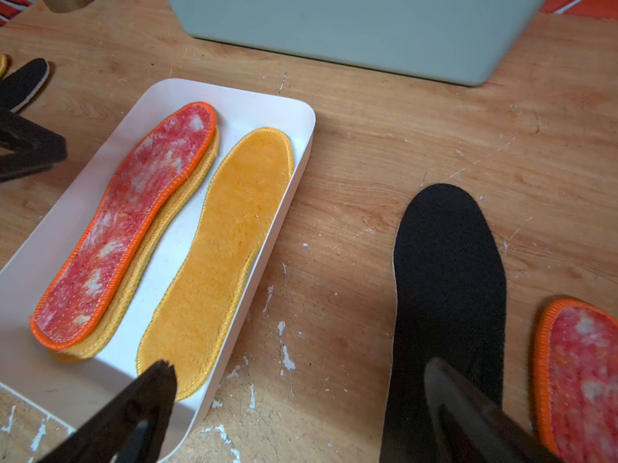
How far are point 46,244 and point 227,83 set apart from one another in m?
0.247

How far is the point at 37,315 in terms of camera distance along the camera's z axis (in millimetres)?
192

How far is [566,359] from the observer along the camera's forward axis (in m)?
0.179

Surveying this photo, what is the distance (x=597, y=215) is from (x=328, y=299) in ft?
0.769

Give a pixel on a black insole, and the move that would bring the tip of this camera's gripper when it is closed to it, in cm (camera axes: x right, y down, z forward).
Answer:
(448, 261), offset (11.4, -2.7, 11.6)

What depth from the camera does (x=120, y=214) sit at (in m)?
0.225

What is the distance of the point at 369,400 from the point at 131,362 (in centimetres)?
17.6

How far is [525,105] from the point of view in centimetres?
28.1

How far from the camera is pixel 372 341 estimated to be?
0.638 ft

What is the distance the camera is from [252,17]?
0.299 m

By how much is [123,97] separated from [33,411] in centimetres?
32.2

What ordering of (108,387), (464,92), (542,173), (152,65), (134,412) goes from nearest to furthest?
(134,412) < (108,387) < (542,173) < (464,92) < (152,65)

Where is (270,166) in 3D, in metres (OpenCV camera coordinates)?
(-0.038, -0.059, 0.250)

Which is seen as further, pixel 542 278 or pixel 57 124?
pixel 57 124

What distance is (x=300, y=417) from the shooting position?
0.579 ft

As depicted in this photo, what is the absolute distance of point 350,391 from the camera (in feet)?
0.596

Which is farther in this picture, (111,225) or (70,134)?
(70,134)

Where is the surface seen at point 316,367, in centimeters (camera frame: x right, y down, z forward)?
(0.5, 9.1, 18.8)
